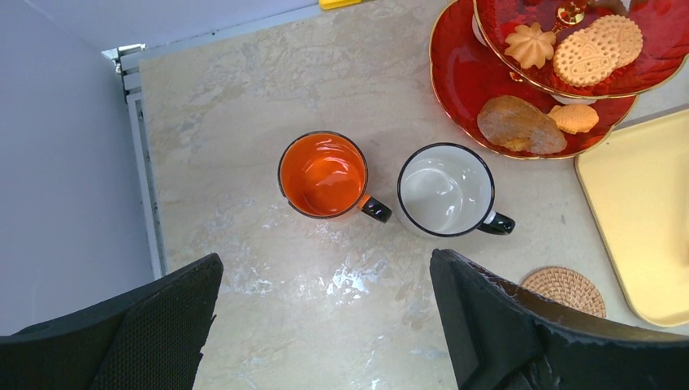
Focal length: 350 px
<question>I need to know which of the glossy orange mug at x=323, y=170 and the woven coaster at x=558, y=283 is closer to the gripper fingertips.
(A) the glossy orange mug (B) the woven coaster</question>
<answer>A</answer>
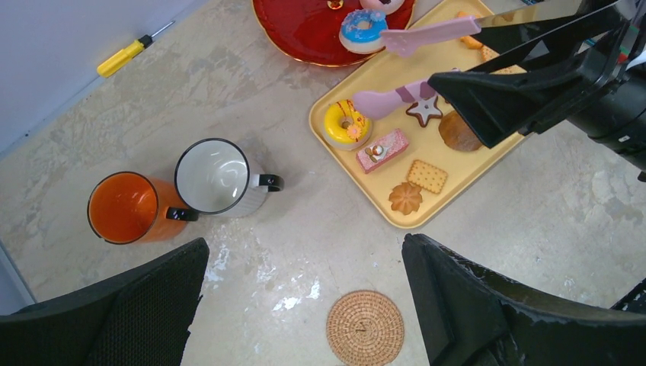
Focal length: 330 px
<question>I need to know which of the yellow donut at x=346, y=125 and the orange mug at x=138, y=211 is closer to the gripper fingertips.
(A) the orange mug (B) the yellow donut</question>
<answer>B</answer>
